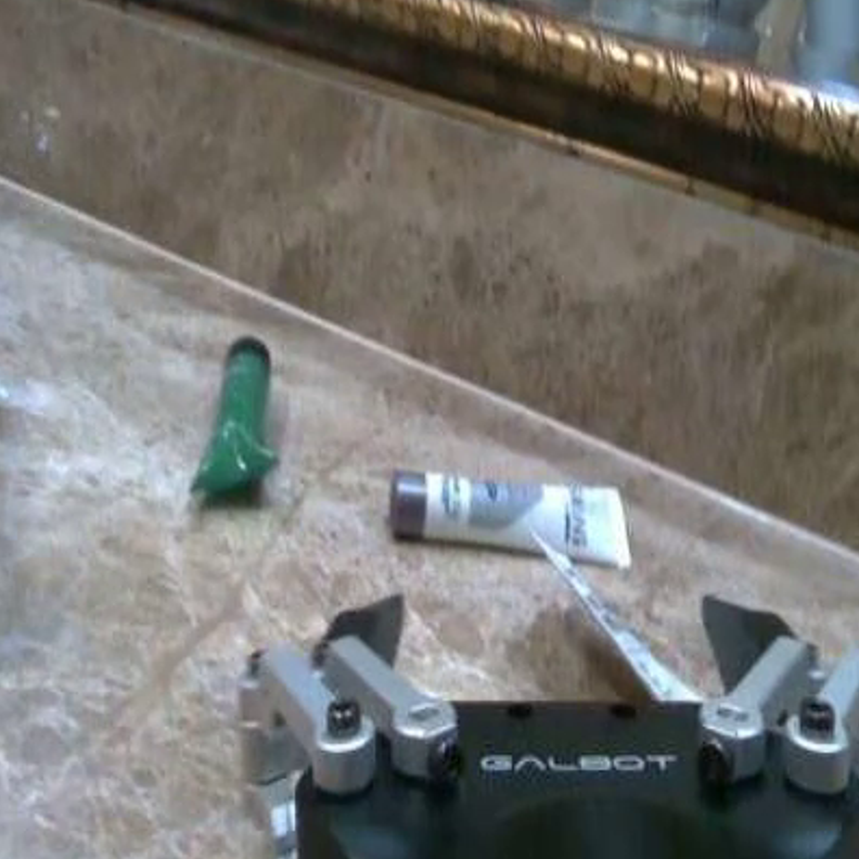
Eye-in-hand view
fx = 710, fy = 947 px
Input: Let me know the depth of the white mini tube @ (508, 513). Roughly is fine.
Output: roughly 32 centimeters
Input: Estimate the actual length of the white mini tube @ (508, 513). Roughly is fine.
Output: roughly 12 centimeters
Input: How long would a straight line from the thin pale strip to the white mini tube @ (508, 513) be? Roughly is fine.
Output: roughly 7 centimeters
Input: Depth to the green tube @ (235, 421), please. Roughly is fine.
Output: roughly 32 centimeters
